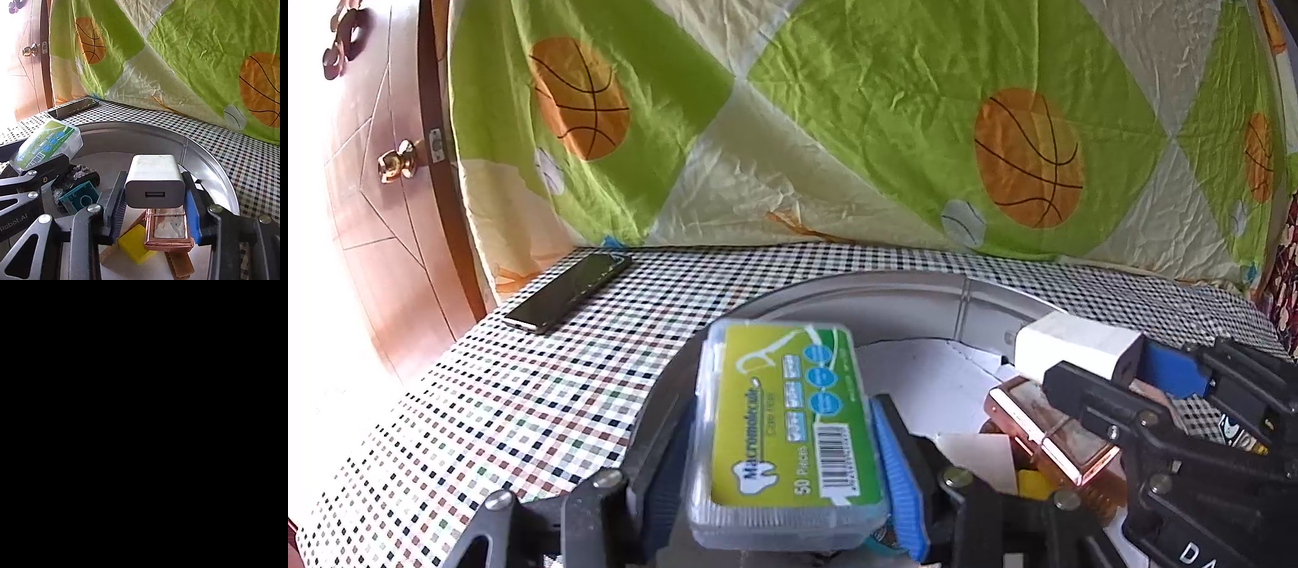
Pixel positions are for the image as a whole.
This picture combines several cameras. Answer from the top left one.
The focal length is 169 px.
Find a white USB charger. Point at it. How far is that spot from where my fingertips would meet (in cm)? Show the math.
Where the fingertips would meet: pixel (154, 179), depth: about 12.9 cm
White USB charger: pixel (155, 179), depth: about 10.0 cm
Forward = object depth - fingertip depth = 10.0 - 12.9 = -2.9 cm
Right of the fingertips: about 0.0 cm
Down from the fingertips: about -0.8 cm
Distance = sqrt(forward^2 + right^2 + down^2) = sqrt((-2.9)^2 + 0.0^2 + (-0.8)^2) = 3.0 cm
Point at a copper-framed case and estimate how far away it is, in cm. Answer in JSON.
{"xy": [168, 231], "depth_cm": 12.7}
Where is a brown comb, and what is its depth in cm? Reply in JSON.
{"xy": [180, 265], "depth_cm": 11.1}
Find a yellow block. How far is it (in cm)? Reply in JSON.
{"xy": [134, 244], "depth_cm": 13.0}
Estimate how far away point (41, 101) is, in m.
0.687
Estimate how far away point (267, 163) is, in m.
0.284
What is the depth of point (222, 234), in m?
0.056
